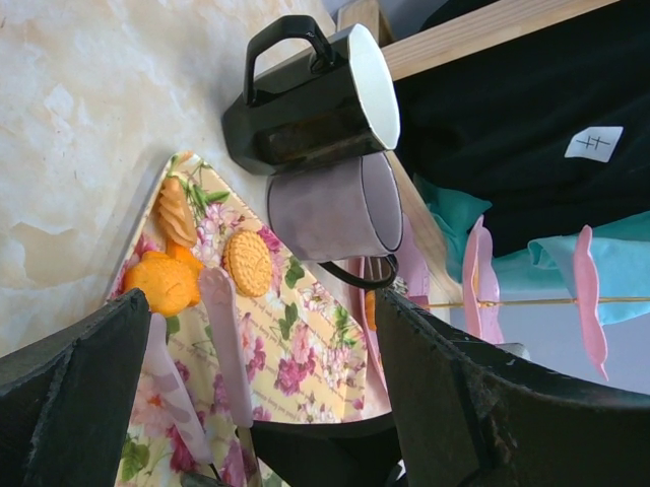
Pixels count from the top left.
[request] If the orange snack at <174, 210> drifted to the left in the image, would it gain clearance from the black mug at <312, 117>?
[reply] yes
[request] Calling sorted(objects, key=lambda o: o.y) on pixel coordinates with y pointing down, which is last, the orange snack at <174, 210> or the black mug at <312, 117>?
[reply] the orange snack
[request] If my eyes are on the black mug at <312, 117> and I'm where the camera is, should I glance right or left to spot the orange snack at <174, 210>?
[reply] left
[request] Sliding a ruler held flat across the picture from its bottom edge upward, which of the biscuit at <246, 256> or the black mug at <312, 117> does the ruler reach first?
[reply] the biscuit
